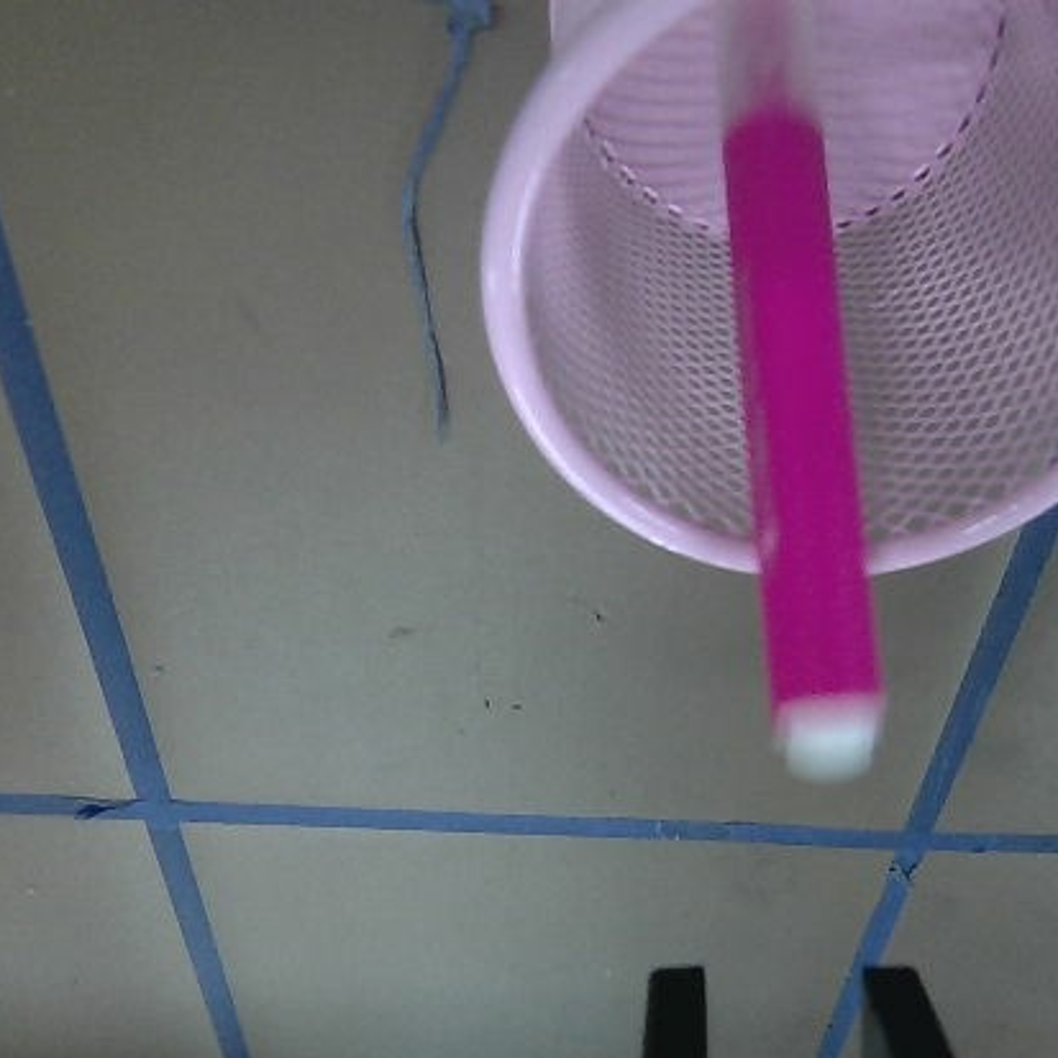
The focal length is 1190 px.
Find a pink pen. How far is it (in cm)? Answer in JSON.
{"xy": [795, 372], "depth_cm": 16.5}
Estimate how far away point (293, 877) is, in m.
0.395
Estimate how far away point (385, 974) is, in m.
0.440
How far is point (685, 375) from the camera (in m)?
0.197
